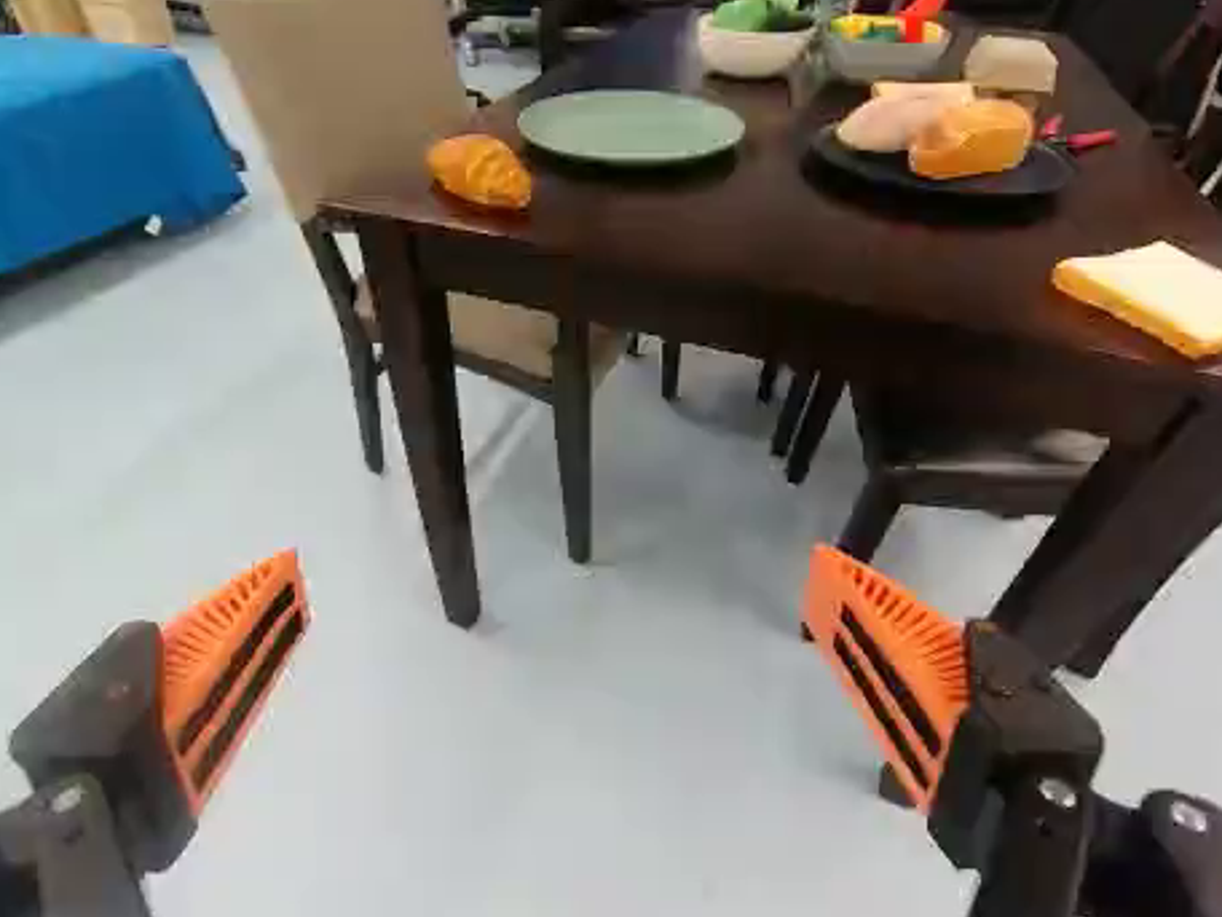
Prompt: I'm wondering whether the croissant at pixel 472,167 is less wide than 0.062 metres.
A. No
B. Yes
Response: A.

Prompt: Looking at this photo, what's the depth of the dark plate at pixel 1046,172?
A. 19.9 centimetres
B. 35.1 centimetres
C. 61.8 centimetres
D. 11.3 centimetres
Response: C.

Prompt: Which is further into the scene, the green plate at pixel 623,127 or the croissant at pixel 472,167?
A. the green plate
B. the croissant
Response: A.

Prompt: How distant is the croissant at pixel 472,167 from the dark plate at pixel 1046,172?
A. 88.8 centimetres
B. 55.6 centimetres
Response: B.

